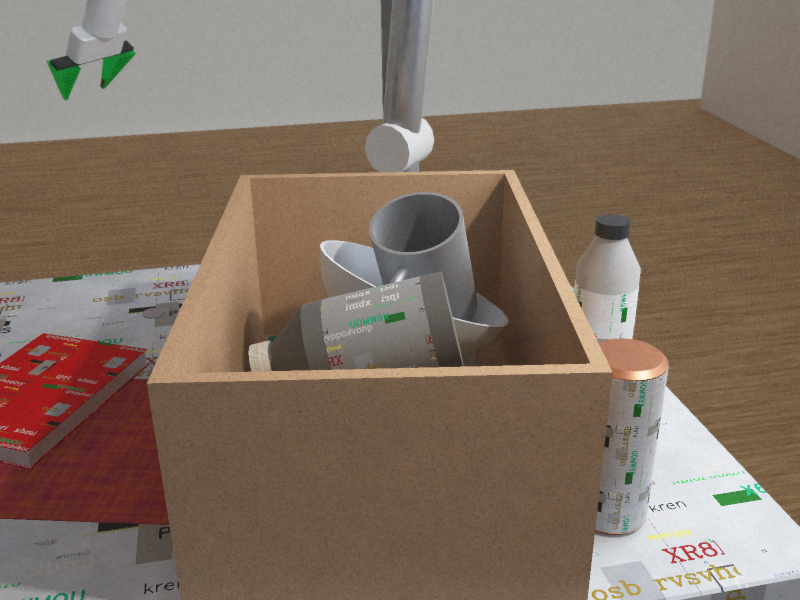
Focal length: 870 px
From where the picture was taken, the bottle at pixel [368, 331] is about 22.1in away.
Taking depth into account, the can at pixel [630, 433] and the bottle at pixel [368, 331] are 7.3in apart.
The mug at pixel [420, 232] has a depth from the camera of 29.6in.
